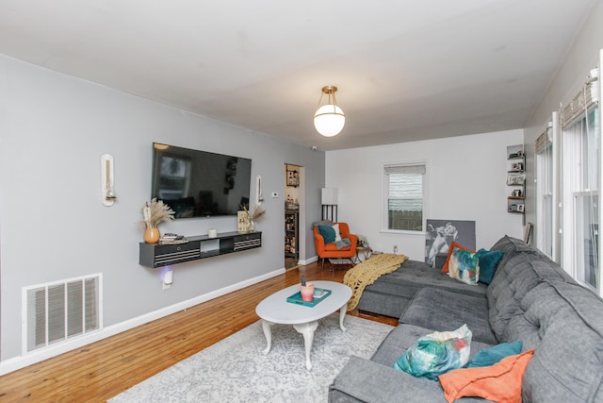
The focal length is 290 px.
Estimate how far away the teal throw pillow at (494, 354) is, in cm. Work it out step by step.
Opposite edges: (467, 363), (522, 346)
Physical size ≈ 26.0 cm
Apparent size = √((522 - 467)² + (363 - 346)²) = 58 px
Depth = focal length × physical size / apparent size = 290 × 26.0 / 58 = 130.0 cm
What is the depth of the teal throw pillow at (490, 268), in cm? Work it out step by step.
Opposite edges: (488, 250), (488, 285)
Physical size ≈ 36.1 cm
Apparent size = 285 - 250 = 35 px
Depth = focal length × physical size / apparent size = 290 × 36.1 / 35 = 299.1 cm
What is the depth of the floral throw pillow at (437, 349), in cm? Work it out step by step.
Opposite edges: (395, 368), (471, 331)
Physical size ≈ 38.4 cm
Apparent size = √((471 - 395)² + (368 - 331)²) = 85 px
Depth = focal length × physical size / apparent size = 290 × 38.4 / 85 = 131.0 cm
